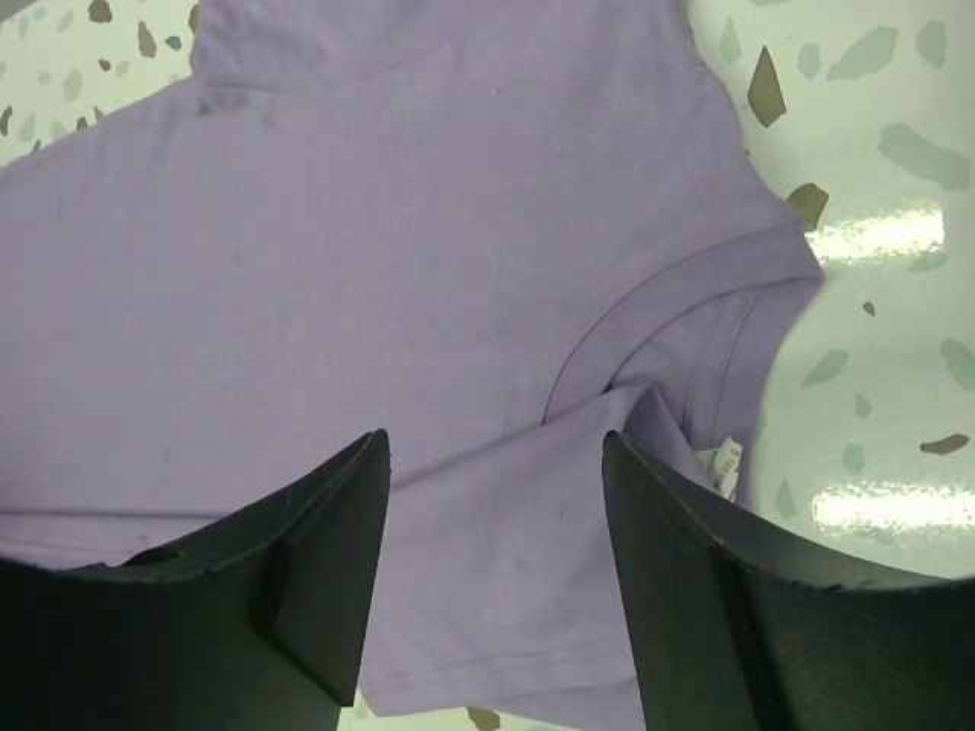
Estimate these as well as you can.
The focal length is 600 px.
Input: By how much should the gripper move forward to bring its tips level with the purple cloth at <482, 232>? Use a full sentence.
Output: The approach depth from the fingertips to the purple cloth at <482, 232> is about 133 mm.
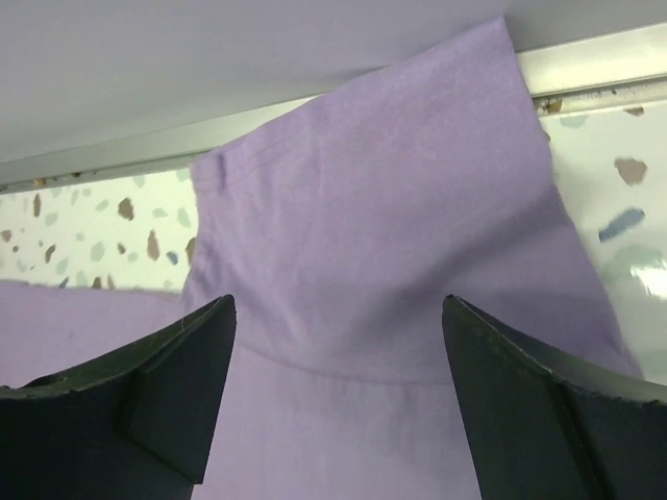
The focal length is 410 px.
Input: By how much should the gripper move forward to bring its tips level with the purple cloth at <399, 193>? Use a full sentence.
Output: The approach depth from the fingertips to the purple cloth at <399, 193> is about 62 mm.
